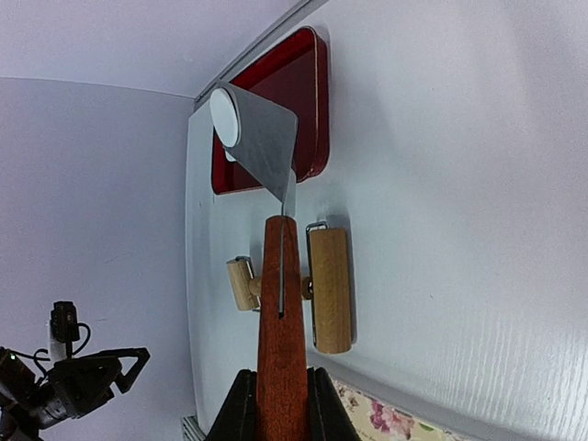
What distance is the red-brown handle seen at (x=282, y=312) from the camera at? Round it. Reply in plain English.
=> I'd say 0.10 meters.
What distance is point (x=182, y=28) from the camera at? Round it. Reply in plain English.
=> I'd say 0.40 meters.
What distance is point (x=402, y=289) from the camera at? Round it. Reply in plain English.
=> I'd say 0.22 meters.
What distance is point (x=158, y=427) from the camera at? Round it. Reply in plain English.
=> I'd say 0.59 meters.
What distance is point (x=145, y=161) from the camera at? Round it. Reply in plain English.
=> I'd say 0.60 meters.
What distance is point (x=432, y=428) from the camera at? Round it. Reply in plain English.
=> I'd say 0.18 meters.
